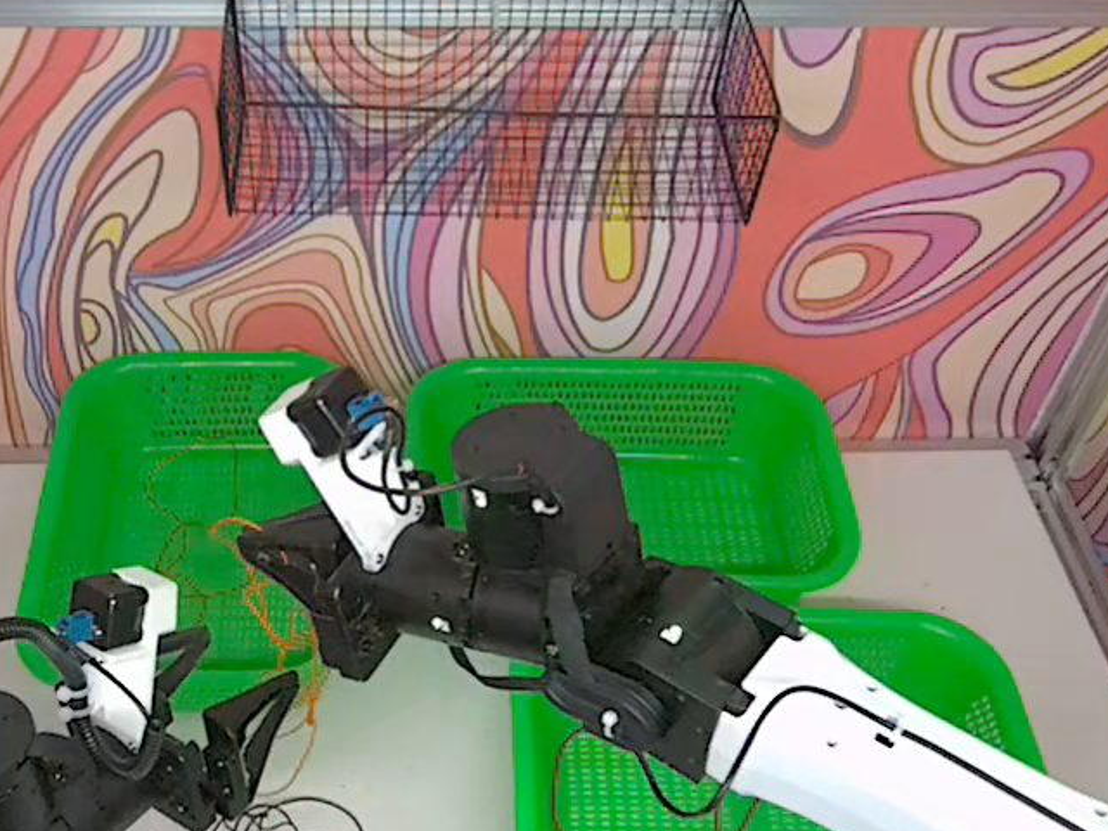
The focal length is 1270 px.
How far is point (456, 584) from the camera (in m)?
0.603
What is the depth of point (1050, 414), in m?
1.270
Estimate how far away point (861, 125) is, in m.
1.037
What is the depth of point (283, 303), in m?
1.159
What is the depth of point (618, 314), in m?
1.176
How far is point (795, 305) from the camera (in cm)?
117.4
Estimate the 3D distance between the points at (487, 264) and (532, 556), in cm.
64.7
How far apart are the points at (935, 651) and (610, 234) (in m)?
0.449
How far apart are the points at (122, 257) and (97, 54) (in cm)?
18.4
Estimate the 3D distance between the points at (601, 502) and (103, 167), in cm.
69.1
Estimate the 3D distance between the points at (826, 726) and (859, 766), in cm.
2.0
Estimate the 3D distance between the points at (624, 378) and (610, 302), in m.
0.073
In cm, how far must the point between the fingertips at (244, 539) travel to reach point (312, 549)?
7.4
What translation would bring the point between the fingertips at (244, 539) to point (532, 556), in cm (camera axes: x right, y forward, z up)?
14.3, -14.5, -1.2
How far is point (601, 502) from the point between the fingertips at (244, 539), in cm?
23.4
